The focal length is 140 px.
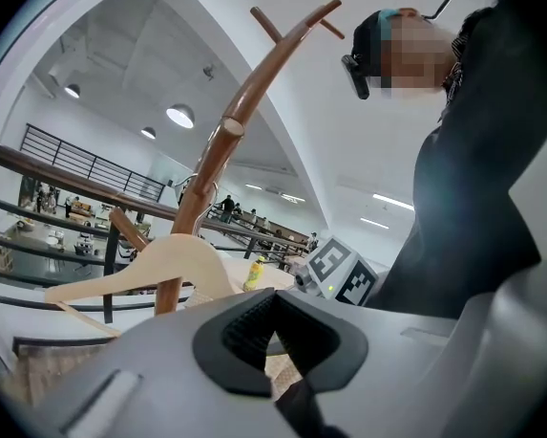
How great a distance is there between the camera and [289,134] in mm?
1574

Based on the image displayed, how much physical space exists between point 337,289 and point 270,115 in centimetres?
167.7

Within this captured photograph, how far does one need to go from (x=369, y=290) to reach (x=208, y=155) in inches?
9.89

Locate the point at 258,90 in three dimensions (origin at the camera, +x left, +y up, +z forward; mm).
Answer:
(21, 178, 160)

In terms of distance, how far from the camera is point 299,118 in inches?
66.74

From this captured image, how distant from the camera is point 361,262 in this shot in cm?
14.7

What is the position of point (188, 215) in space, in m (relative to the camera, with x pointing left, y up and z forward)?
(0.100, 0.004, 0.155)

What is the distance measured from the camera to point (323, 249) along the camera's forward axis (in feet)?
0.65

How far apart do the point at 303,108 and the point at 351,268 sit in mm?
2274

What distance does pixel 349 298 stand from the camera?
14.0cm

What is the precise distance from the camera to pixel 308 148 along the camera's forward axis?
7.313ft

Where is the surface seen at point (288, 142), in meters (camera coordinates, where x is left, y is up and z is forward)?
(-0.197, 0.983, 1.733)

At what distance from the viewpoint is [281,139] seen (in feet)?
5.64

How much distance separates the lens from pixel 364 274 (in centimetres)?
14.8

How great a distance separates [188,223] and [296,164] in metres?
2.32

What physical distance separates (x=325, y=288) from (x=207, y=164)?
0.622ft

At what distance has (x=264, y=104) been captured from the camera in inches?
47.21
